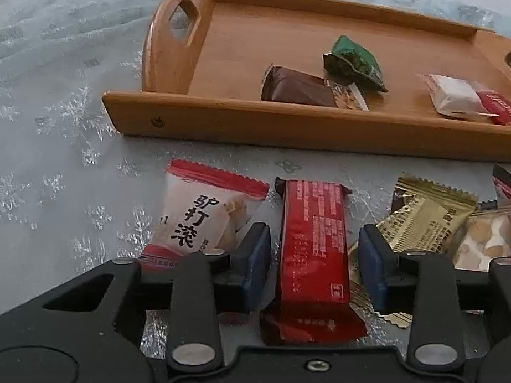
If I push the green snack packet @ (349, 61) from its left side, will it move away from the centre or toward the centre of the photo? away from the centre
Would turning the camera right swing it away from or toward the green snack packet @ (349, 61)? toward
